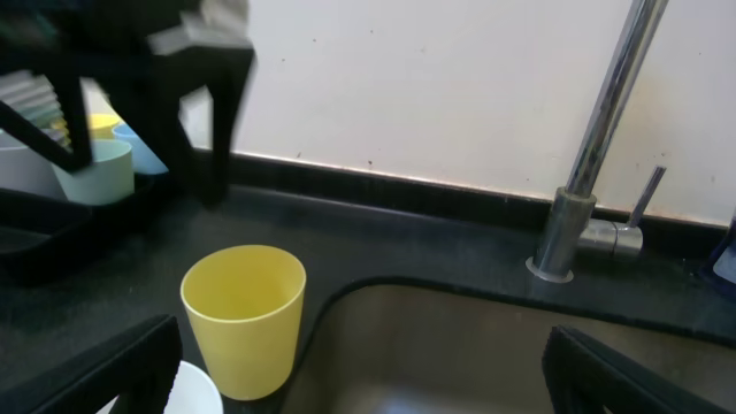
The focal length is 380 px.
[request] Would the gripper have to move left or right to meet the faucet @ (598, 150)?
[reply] right
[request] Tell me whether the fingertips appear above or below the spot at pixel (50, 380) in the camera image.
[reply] above
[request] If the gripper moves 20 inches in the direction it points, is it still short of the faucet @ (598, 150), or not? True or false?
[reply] false
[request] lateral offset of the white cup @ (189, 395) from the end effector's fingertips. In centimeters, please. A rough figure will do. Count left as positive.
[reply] 8
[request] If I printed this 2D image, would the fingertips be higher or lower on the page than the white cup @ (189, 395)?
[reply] higher
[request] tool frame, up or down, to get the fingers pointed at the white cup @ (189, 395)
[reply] down
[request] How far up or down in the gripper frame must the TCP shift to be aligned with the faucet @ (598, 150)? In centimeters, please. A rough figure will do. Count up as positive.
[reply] -4
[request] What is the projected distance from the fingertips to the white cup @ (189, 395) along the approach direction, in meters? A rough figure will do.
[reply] 0.04
